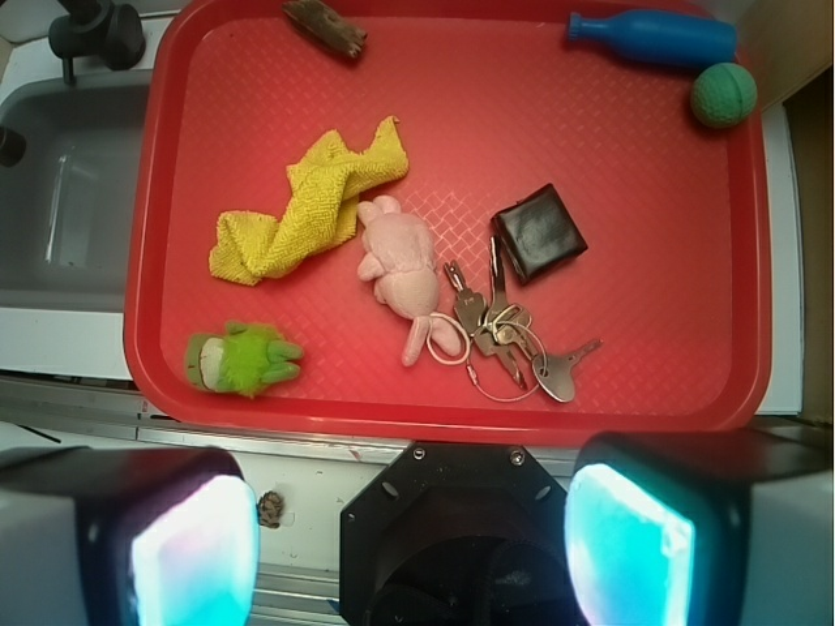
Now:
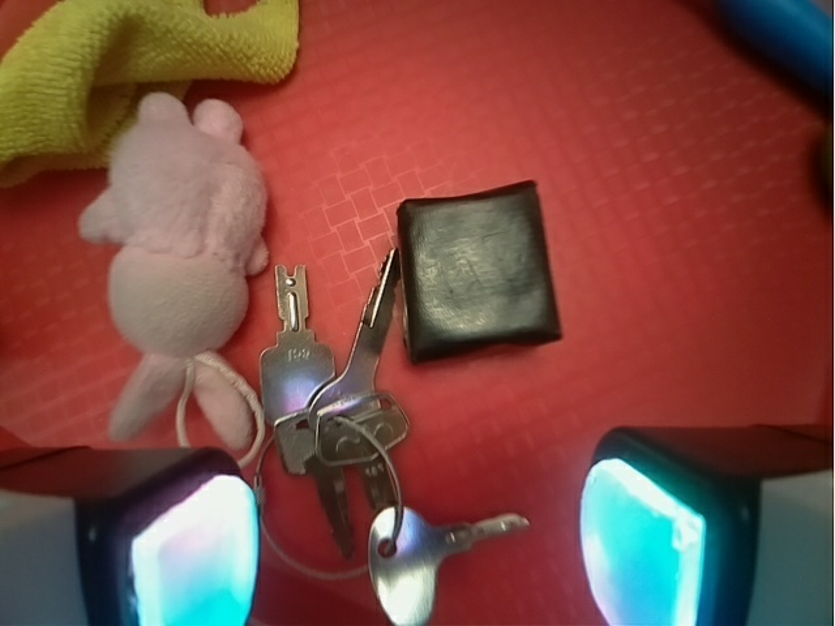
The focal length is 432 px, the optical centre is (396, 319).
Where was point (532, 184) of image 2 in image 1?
[551, 184]
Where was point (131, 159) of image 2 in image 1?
[380, 236]
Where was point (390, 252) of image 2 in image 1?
[491, 238]
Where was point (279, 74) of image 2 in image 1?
[405, 172]
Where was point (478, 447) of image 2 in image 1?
[566, 315]
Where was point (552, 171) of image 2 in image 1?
[551, 171]
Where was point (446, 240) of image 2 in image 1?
[523, 223]
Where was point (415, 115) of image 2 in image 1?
[476, 168]
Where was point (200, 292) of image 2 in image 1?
[429, 283]
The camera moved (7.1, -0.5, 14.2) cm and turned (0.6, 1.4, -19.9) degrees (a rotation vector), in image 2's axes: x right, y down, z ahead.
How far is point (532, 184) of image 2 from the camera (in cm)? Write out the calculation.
Same point in image 1: (551, 184)
Lens distortion: small
With the camera's turn undone = (551, 184) rotated by (-0.6, -1.4, 19.9) degrees = (574, 248)
Parallax in y = 248 - 184 = 64 px
Pixels from centre = 248 - 319 = -71 px
Depth = (focal length * move down - pixels from centre * move ahead) / parallax = (432 * (-0.5) - (-71) * 14.2) / 64 = (-216 - (-1008.2)) / 64 = 792.2 / 64 = 12.4 cm
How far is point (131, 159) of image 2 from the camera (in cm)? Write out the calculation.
Same point in image 1: (380, 236)
Lens distortion: too large to triangulate
Estimated depth ~ 10.9 cm
